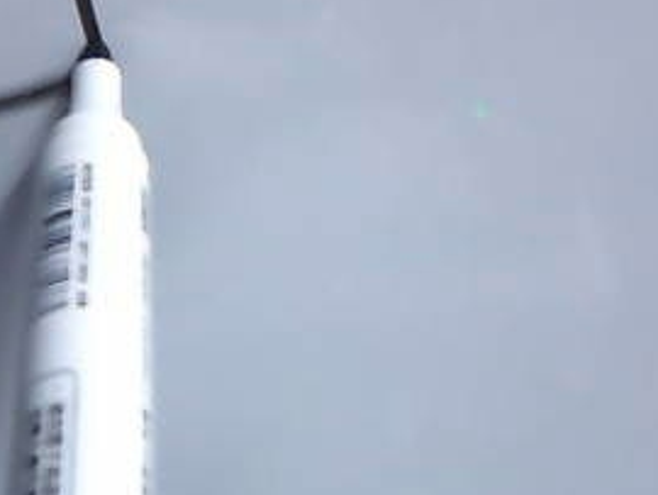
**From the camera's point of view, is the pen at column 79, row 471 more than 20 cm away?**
No.

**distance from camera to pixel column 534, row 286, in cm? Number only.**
17

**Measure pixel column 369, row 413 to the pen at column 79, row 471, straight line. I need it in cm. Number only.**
9

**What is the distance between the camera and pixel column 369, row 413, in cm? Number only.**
18

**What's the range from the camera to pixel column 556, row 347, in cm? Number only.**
18

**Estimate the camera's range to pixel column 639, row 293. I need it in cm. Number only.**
17

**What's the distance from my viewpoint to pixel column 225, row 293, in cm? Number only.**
17

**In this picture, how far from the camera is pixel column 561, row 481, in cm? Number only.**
19

